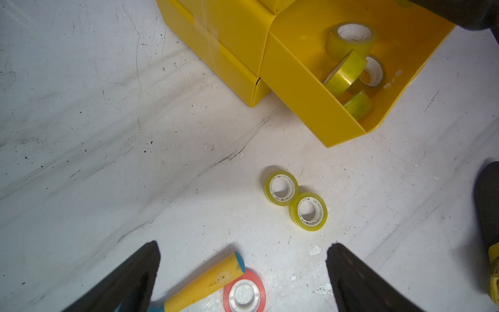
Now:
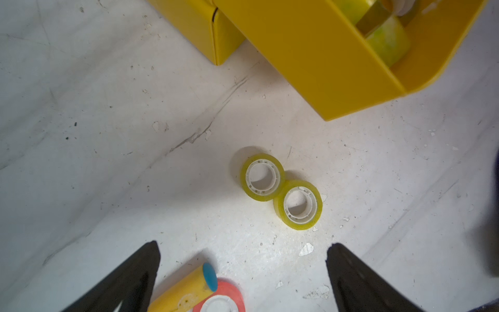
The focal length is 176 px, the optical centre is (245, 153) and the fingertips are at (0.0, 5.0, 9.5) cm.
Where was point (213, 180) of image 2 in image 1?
[244, 189]
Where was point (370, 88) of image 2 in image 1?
[348, 129]
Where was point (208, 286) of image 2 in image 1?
[239, 267]
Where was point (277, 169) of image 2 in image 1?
[293, 182]
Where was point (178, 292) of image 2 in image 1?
[216, 270]
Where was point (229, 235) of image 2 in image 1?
[254, 232]
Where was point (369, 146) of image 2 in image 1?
[364, 171]
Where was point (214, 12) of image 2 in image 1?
[257, 80]
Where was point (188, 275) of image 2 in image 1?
[222, 260]
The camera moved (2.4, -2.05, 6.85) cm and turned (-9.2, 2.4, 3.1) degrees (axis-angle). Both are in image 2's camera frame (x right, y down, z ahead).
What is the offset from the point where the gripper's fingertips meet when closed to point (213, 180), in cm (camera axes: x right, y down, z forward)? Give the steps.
In image 1: (244, 189)
Lens distortion: small
Without the rotation = (244, 189) rotated by (9.2, -2.4, -3.1) degrees = (238, 160)
Parallax in x = 238 - 213 = 25 px
Pixels from centre = 238 - 245 = -7 px
Depth = (focal length * move right - pixels from centre * move ahead) / parallax = (176 * 2.4 - (-7) * 6.85) / 25 = (422.4 - (-47.95)) / 25 = 470.35 / 25 = 18.8 cm
Right of the camera ≈ -3.4 cm
Down from the camera ≈ 2.7 cm
Offset = (right, down, depth) - fingertips = (-3.4, 2.7, 18.8) - (0.0, 5.0, 9.5) = (-3.4, -2.3, 9.3) cm
Between the fingers? no
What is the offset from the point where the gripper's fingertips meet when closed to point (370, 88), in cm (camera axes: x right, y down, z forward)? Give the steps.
In image 1: (348, 129)
Lens distortion: small
Without the rotation = (348, 129) rotated by (9.2, -2.4, -3.1) degrees = (340, 95)
Parallax in x = 340 - 370 = -30 px
Pixels from centre = 340 - 245 = 95 px
Depth = (focal length * move right - pixels from centre * move ahead) / parallax = (176 * 2.4 - 95 * 6.85) / (-30) = (422.4 - 650.75) / (-30) = -228.35 / (-30) = 7.6 cm
Right of the camera = (x - centre x) * depth / focal length = (370 - 245) * 7.6 / 176 = 5.4 cm
Down from the camera = (y - centre y) * depth / focal length = (88 - 153) * 7.6 / 176 = -2.8 cm
Offset = (right, down, depth) - fingertips = (5.4, -2.8, 7.6) - (0.0, 5.0, 9.5) = (5.4, -7.8, -1.9) cm
Between the fingers? no
